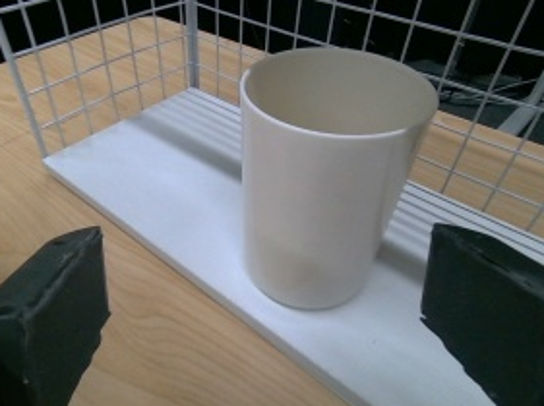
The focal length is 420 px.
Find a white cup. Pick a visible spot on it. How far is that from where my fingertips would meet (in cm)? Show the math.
Where the fingertips would meet: at (261, 242), depth ~ 11.2 cm
White cup: at (337, 107), depth ~ 19.6 cm
Forward = object depth - fingertip depth = 19.6 - 11.2 = 8.4 cm
Right of the fingertips ~ 4.2 cm
Down from the fingertips ~ -5.8 cm
Straight-line distance = sqrt(forward**2 + right**2 + down**2) = sqrt(8.4**2 + 4.2**2 + (-5.8)**2) = 11.0 cm
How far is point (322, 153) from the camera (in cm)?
13.9
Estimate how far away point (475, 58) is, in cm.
179.1
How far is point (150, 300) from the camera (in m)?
0.232
